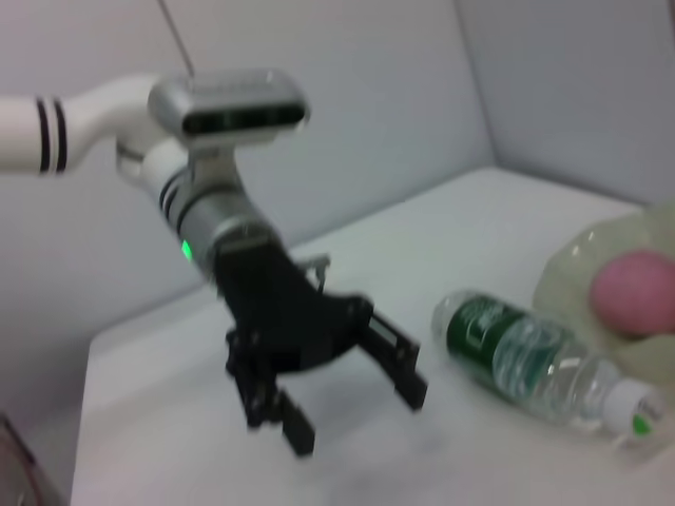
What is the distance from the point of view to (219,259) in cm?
40.9

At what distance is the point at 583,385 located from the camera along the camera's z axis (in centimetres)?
37.9

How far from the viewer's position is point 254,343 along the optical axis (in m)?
0.35

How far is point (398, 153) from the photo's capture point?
0.89 metres

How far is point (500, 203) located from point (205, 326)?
15.02 inches

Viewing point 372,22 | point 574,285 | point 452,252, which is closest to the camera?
point 574,285

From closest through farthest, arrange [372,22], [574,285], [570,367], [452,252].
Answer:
[570,367] < [574,285] < [452,252] < [372,22]

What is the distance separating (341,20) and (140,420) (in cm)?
53.0

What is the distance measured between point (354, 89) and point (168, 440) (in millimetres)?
507

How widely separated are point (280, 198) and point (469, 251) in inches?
11.58

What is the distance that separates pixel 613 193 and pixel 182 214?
475 millimetres

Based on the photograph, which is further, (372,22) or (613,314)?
(372,22)

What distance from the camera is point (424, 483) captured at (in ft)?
1.33

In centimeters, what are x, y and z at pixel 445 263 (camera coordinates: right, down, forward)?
(10.8, 0.9, 68.0)

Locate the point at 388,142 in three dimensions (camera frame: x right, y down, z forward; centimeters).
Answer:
(6.1, -15.5, 88.5)

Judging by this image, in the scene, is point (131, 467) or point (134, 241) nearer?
point (131, 467)

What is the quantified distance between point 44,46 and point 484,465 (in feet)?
2.09

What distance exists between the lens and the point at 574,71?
0.66m

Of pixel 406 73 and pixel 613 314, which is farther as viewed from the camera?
pixel 406 73

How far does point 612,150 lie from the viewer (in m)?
0.66

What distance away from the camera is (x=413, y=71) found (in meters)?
0.86

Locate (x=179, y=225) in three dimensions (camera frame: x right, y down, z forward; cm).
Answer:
(-11.5, -2.0, 44.8)

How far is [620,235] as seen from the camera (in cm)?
51.0
